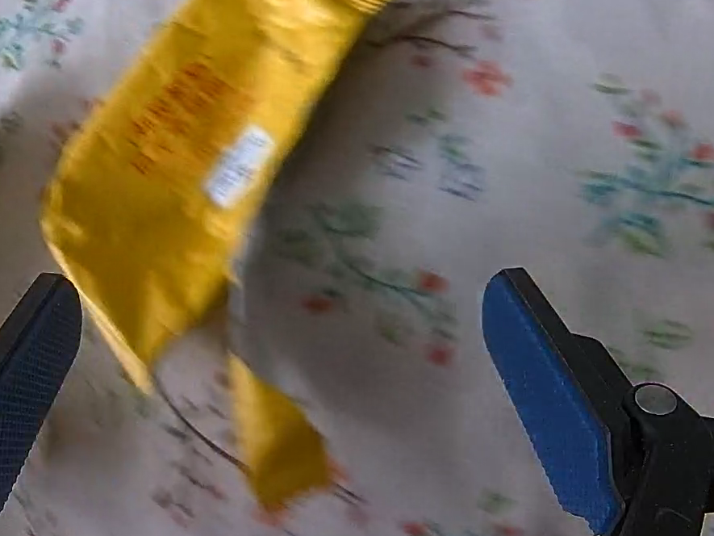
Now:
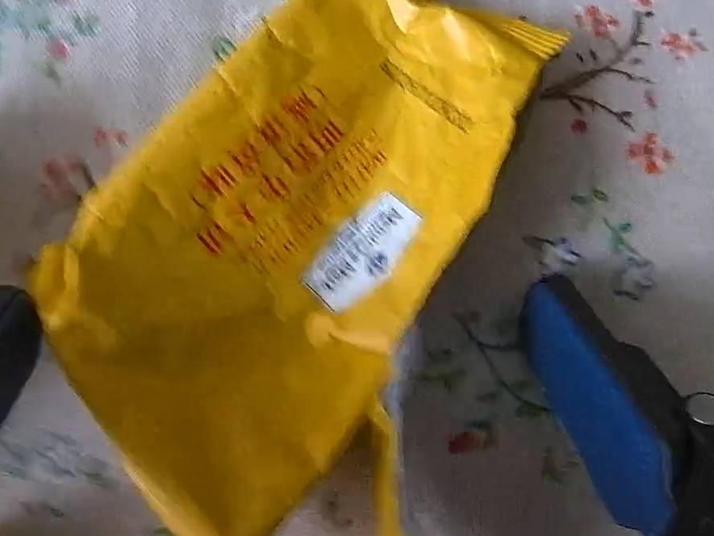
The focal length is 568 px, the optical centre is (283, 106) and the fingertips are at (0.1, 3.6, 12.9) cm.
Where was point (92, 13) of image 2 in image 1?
[79, 16]
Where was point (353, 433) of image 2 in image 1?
[217, 286]
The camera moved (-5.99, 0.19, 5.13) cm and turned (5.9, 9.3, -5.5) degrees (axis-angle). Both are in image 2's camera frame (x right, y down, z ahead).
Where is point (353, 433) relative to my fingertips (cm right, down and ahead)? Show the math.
In image 1: (217, 286)
Lens distortion: large, but it has little effect on this depth
Without the rotation = (217, 286) rotated by (-5.9, -9.3, 5.5) degrees = (95, 348)
Parallax in x = 95 − 353 = -258 px
Pixels from centre = 95 − 283 = -188 px
Depth = (focal length × move right − pixels from centre × move ahead) / parallax = (568 × (-5.99) − (-188) × 5.13) / (-258) = (-3402.32 − (-964.44)) / (-258) = -2437.88 / (-258) = 9.4 cm
Right of the camera ≈ 1.3 cm
Down from the camera ≈ 6.2 cm
From the fingertips = (right, down, depth) − fingertips = (1.3, 6.2, 9.4) − (0.1, 3.6, 12.9) = (1.2, 2.6, -3.5) cm
Between the fingers? maybe
